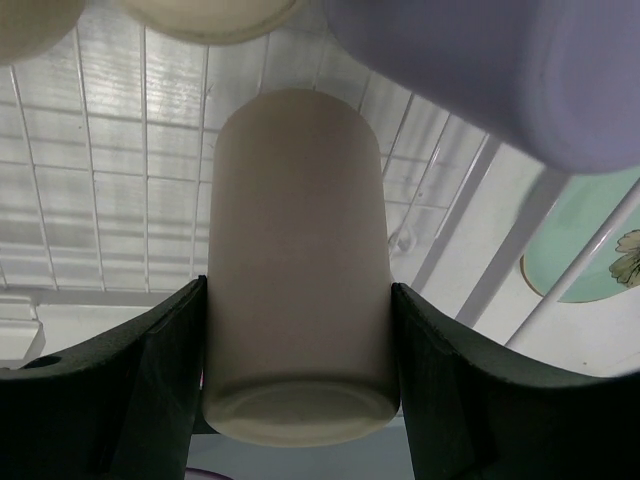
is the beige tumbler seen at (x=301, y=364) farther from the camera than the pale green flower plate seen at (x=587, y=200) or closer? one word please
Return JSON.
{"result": "closer"}

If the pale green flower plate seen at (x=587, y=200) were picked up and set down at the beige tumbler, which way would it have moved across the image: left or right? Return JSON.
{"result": "left"}

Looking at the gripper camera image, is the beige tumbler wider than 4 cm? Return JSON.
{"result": true}

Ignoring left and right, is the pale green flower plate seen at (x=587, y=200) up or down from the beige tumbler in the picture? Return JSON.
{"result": "up"}

